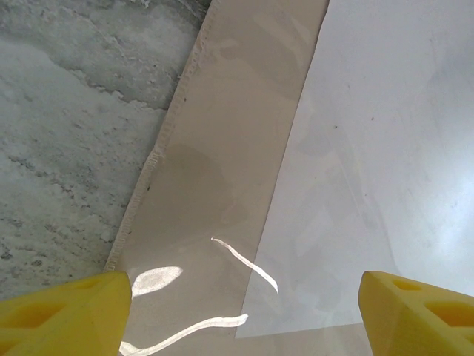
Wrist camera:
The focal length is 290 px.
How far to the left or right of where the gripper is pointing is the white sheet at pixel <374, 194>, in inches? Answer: Close to 2.8 in to the right.
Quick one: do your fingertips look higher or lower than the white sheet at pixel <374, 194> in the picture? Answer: The fingertips are lower in the picture.
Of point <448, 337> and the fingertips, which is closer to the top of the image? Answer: The fingertips are closer to the top edge than point <448, 337>.
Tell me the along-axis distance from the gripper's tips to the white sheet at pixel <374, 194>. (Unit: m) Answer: Around 0.069 m to go.
